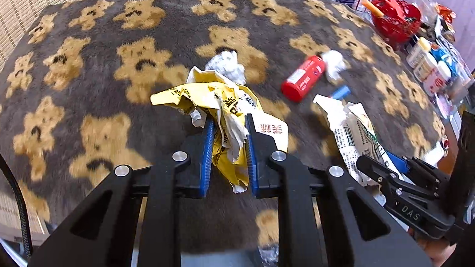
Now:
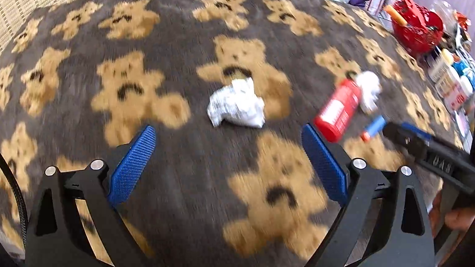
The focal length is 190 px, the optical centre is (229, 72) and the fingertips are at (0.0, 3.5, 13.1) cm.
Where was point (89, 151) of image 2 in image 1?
[113, 108]
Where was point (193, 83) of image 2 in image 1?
[193, 58]
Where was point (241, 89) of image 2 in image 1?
[227, 56]
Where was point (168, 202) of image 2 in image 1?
[176, 141]
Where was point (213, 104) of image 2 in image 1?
[207, 68]
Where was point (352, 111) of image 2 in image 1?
[316, 78]
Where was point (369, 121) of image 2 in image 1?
[335, 89]
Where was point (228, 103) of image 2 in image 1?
[218, 66]
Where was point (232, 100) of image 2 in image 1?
[221, 64]
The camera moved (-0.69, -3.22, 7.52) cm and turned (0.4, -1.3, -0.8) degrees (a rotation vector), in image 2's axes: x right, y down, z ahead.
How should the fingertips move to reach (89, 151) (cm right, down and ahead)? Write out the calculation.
In image 1: (113, 108)
Lens distortion: too large to triangulate
Estimated depth: about 13.8 cm
Right of the camera: about -14.0 cm
Down from the camera: about 7.8 cm
Offset = (right, down, depth) - fingertips = (-14.0, 7.8, 13.8) - (0.0, 3.5, 13.1) = (-14.0, 4.3, 0.7) cm
Would closing now pinch that exact spot? no
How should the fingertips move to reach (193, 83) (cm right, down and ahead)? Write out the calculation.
In image 1: (193, 58)
Lens distortion: small
With the camera's turn undone = (193, 58) rotated by (-0.4, 1.3, 0.8) degrees = (198, 59)
Disparity in y = 59 - 83 = -24 px
Pixels from centre = 59 - 72 = -13 px
Depth = (focal length * move down - pixels from centre * move ahead) / disparity = (190 * (-3.22) - (-13) * 7.52) / (-24) = (-611.8 - (-97.76)) / (-24) = -514.04 / (-24) = 21.4 cm
Right of the camera = (x - centre x) * depth / focal length = (193 - 229) * 21.4 / 190 = -4.1 cm
Down from the camera = (y - centre y) * depth / focal length = (83 - 72) * 21.4 / 190 = 1.2 cm
Offset = (right, down, depth) - fingertips = (-4.1, 1.2, 21.4) - (0.0, 3.5, 13.1) = (-4.1, -2.3, 8.3) cm
Would closing now pinch that exact spot? no
